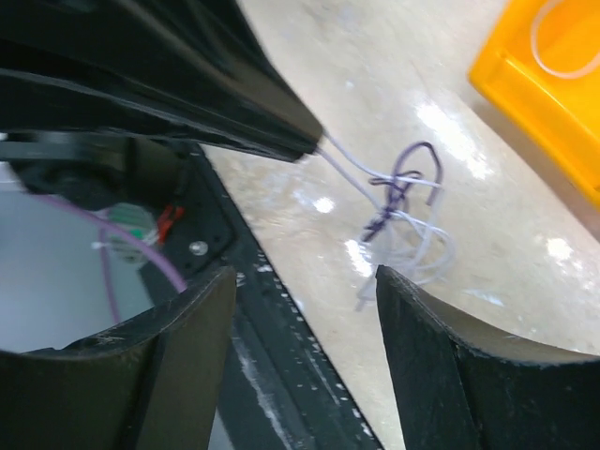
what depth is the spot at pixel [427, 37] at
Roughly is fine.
The camera is 28 centimeters from the spot at pixel [427, 37].

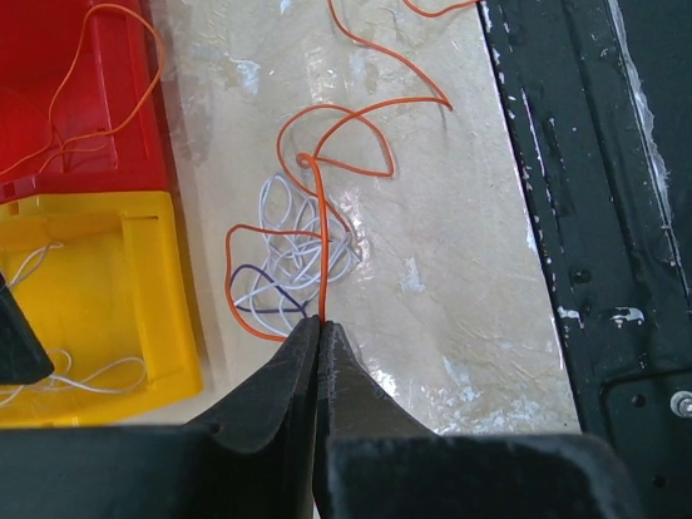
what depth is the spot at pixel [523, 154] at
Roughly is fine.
The camera is 26 centimeters from the spot at pixel [523, 154].

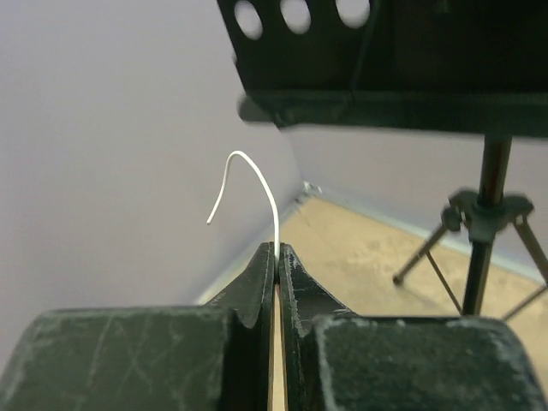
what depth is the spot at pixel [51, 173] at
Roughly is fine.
The camera is 51 centimeters from the spot at pixel [51, 173].

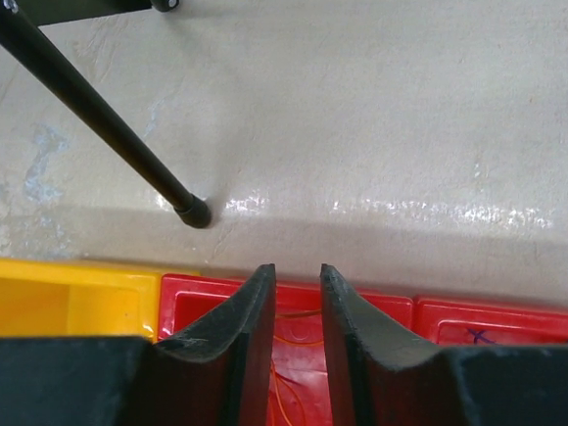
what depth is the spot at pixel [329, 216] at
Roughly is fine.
The camera is 25 centimeters from the spot at pixel [329, 216].

